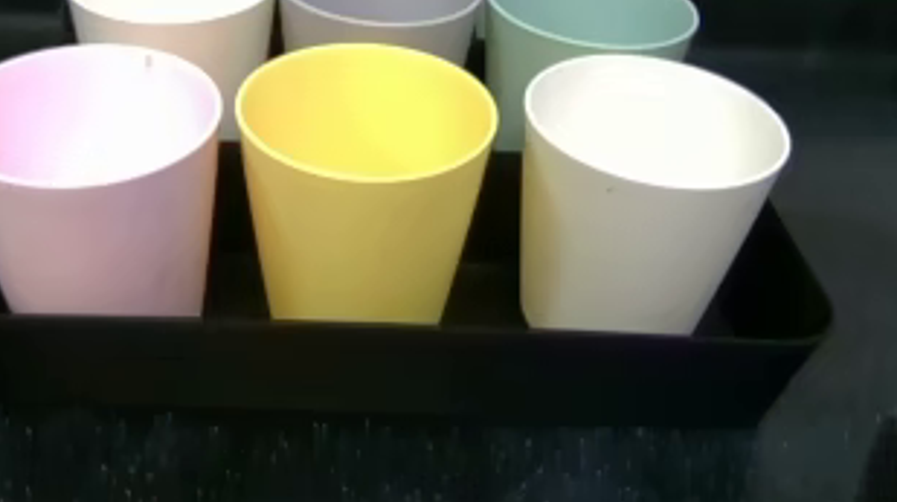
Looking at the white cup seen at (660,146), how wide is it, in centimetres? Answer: 7.0 centimetres, roughly.
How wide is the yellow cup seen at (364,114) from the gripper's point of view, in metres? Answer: Looks like 0.066 metres.
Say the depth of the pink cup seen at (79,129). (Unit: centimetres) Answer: Maybe 29.5 centimetres.
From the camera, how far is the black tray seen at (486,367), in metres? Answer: About 0.281 metres from the camera.
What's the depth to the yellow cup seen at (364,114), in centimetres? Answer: Roughly 31.9 centimetres.
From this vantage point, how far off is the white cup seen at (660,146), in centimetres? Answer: I'd say 31.9 centimetres.
